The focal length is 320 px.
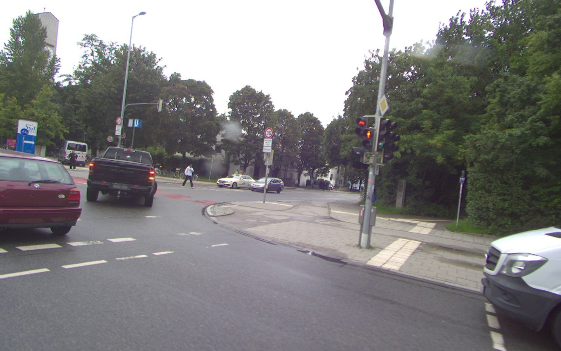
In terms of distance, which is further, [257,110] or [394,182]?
[257,110]

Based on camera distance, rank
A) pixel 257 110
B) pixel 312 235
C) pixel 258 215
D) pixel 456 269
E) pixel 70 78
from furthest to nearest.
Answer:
pixel 70 78, pixel 257 110, pixel 258 215, pixel 312 235, pixel 456 269

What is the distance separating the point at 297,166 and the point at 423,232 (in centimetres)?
4875

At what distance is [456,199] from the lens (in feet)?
70.1

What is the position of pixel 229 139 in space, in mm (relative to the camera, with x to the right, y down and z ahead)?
(-6643, -4575, 42541)

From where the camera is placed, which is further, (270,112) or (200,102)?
(270,112)

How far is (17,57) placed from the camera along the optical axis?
166ft

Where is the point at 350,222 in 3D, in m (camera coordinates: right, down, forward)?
(2.96, 1.91, 13.58)

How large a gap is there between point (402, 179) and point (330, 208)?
4.96m

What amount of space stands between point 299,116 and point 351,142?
37.4 metres

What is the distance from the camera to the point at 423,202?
64.5 feet

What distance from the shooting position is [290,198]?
26.3 m

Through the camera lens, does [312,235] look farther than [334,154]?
No

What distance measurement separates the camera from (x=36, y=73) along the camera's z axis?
48.9 m

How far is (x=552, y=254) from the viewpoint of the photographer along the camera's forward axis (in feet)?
12.0

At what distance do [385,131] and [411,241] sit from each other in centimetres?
406

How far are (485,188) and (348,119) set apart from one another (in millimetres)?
13440

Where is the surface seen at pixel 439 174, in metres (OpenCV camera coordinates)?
(11.47, -0.05, 23.14)

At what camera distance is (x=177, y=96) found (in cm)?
3784

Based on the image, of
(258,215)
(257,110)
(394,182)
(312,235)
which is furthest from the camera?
(257,110)

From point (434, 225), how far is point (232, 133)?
109 ft

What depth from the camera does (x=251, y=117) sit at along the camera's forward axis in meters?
43.0

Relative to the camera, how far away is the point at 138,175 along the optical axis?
34.5 ft
